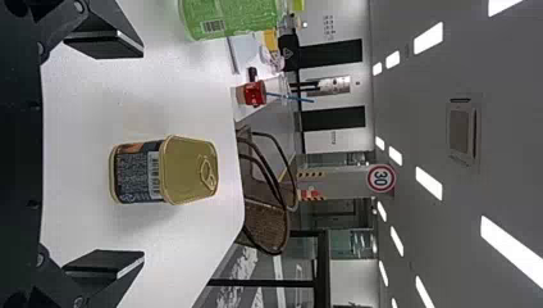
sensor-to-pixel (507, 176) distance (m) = 2.76
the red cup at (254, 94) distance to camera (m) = 0.87
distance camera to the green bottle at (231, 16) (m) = 0.34
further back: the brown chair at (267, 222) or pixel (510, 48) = pixel (510, 48)
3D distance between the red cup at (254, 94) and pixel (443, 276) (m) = 5.00
